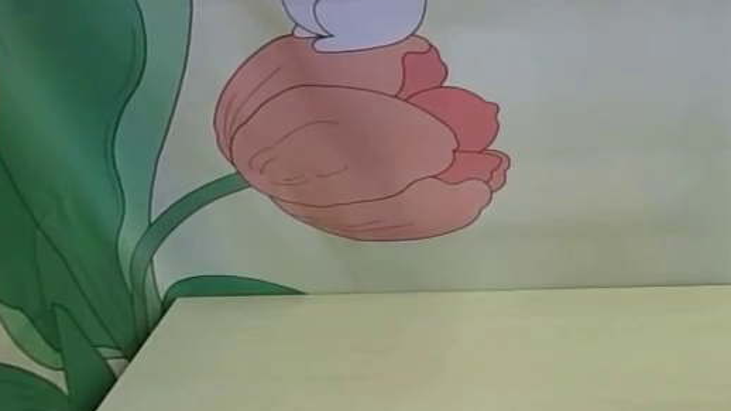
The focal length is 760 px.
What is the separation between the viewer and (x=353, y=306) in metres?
0.77

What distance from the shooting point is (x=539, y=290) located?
0.73 m

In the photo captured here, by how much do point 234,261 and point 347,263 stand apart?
10.8 cm

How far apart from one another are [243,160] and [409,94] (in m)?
0.16

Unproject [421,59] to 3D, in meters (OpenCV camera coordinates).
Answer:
(0.040, -0.121, 0.567)

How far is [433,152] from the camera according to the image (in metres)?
0.63

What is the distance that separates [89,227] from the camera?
2.460ft

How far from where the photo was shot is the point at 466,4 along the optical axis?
1.733 ft

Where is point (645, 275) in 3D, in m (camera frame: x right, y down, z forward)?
(0.259, 0.076, 0.681)

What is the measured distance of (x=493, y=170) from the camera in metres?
0.63

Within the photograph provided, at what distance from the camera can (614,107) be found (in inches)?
22.03

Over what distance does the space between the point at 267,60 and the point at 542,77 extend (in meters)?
0.21

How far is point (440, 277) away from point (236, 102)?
0.844 ft

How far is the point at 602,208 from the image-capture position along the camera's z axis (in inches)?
24.96

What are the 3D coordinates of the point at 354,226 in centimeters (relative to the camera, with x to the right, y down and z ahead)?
(-0.8, 2.0, 70.8)

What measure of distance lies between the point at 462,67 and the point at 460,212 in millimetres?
162

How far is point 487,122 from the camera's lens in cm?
59.4
